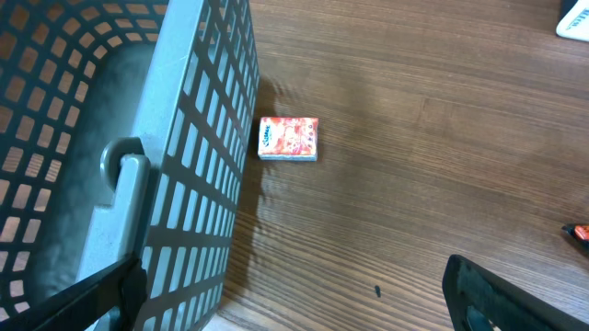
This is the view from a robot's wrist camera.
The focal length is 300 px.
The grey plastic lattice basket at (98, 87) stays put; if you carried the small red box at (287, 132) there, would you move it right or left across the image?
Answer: left
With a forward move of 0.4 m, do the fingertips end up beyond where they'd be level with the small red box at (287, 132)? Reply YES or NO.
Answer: YES
